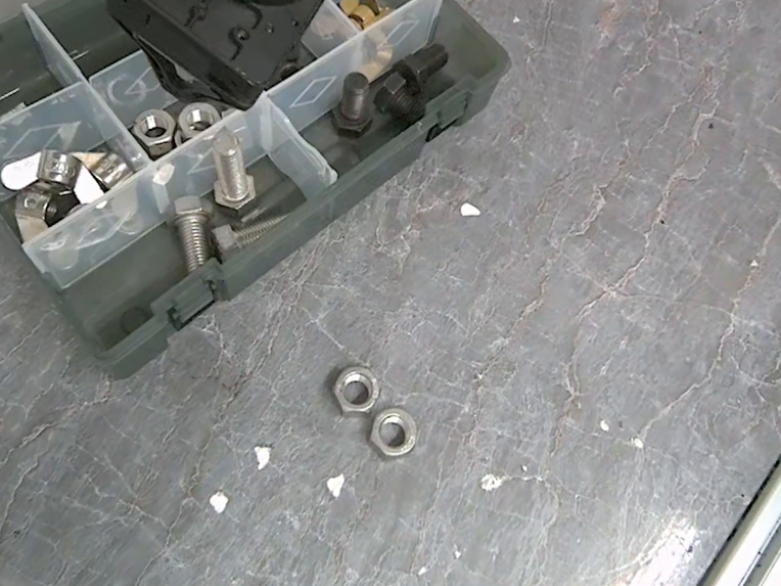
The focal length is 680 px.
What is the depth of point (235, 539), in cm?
34.3
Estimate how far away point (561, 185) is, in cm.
46.3
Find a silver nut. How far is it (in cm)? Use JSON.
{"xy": [391, 433], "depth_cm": 37.6}
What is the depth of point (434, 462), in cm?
37.4
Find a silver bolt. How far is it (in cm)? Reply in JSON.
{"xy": [233, 194], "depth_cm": 39.8}
